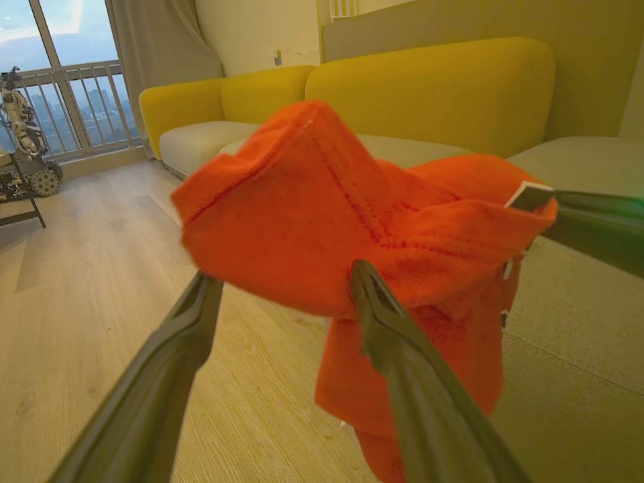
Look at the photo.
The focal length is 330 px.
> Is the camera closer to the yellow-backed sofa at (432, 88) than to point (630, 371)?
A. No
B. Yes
A. No
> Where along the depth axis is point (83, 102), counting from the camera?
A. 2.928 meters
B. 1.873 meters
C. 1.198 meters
A. 2.928 meters
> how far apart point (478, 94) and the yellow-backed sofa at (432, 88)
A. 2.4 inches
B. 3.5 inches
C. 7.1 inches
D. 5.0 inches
C. 7.1 inches
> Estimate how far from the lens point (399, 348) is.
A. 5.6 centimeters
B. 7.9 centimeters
B. 7.9 centimeters
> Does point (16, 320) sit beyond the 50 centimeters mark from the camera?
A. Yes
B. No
A. Yes
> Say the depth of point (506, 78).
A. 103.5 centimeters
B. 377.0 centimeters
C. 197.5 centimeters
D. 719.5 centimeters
A. 103.5 centimeters
